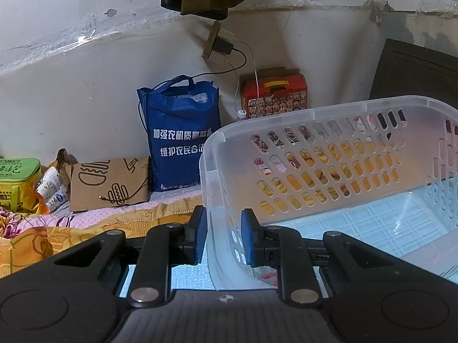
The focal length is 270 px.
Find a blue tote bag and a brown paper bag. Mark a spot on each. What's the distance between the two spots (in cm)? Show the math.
Blue tote bag: at (180, 116), depth ≈ 83.6 cm
Brown paper bag: at (110, 183), depth ≈ 91.4 cm
Offset across the image ≈ 35.5 cm
Depth offset = 91.4 - 83.6 = 7.8 cm
Total distance = √(offset across the image² + depth offset²) = √(35.5² + 7.8²) = 36.3 cm
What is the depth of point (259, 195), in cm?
27.4
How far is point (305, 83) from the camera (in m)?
1.024
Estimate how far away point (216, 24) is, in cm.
83.8
